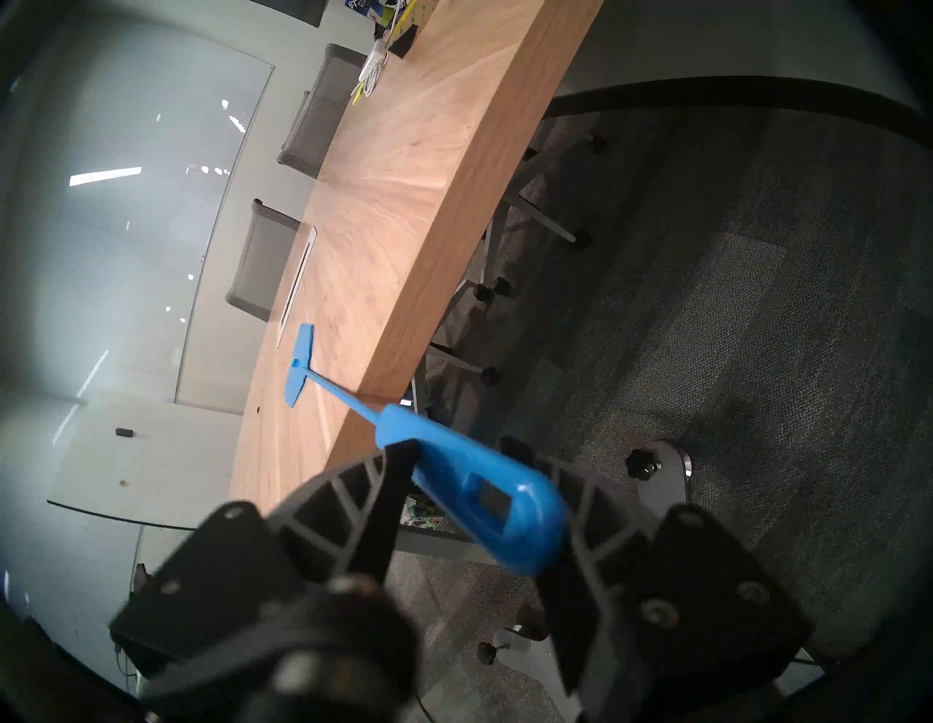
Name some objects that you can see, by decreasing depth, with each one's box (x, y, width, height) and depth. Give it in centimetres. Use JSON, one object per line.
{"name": "whiteboard", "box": [47, 390, 195, 138], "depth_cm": 200.5}
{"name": "gray office chair", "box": [225, 199, 75, 122], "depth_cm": 125.8}
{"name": "gray office chair", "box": [278, 44, 89, 135], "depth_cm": 110.5}
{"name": "white cable", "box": [352, 0, 56, 97], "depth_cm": 61.2}

